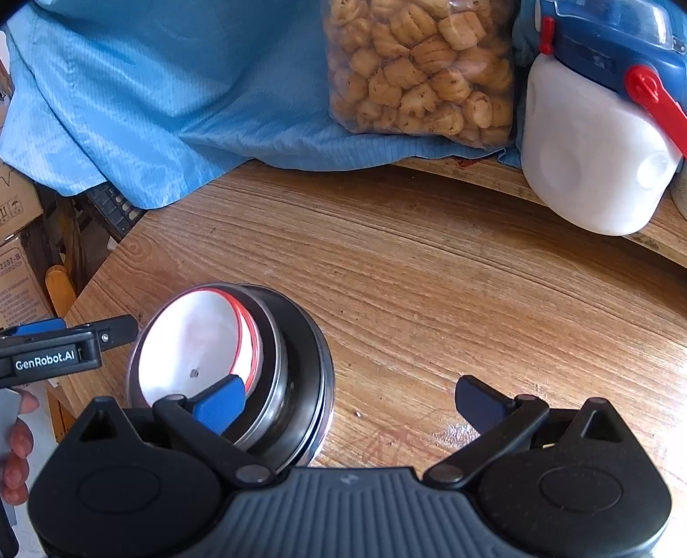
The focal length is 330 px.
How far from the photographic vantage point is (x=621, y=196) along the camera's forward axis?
0.134m

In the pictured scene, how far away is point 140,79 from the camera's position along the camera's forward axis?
307mm

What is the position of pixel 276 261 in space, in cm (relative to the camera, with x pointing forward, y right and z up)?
(30.9, -6.4, 1.7)

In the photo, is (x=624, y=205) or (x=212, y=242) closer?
(x=624, y=205)

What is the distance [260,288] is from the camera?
249 millimetres

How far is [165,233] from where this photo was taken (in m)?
0.385

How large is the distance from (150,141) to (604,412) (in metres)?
0.523

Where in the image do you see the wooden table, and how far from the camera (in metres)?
[435, 279], 0.260 metres

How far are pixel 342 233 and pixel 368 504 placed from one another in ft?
0.910

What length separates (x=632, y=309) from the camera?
7.74 inches

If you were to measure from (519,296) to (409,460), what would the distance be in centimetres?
14.9

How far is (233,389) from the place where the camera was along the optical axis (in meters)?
0.113

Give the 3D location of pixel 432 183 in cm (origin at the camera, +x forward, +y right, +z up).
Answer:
(32.7, 9.3, 10.1)

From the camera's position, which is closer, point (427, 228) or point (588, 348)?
point (588, 348)

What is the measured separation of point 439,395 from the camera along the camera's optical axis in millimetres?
206

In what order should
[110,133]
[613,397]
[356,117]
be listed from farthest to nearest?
[110,133] → [356,117] → [613,397]

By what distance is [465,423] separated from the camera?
190 millimetres

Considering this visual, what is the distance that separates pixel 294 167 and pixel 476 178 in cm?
20.0
